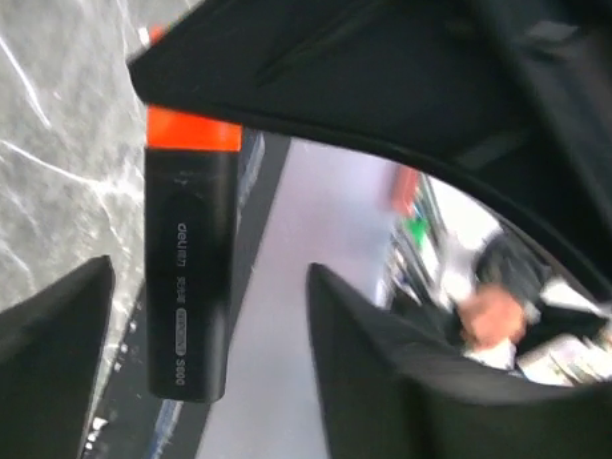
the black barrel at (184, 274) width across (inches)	1.0
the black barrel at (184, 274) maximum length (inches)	3.2
